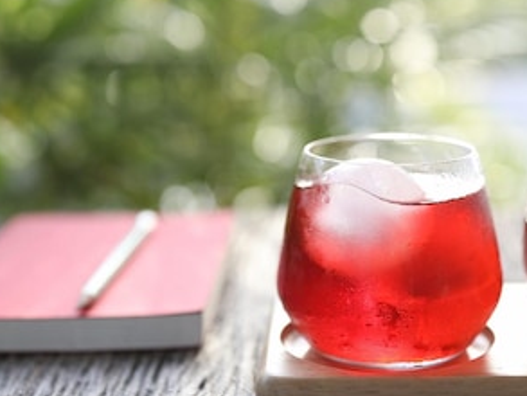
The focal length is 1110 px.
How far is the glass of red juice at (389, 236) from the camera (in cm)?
58.7
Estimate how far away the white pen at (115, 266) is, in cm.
78.0
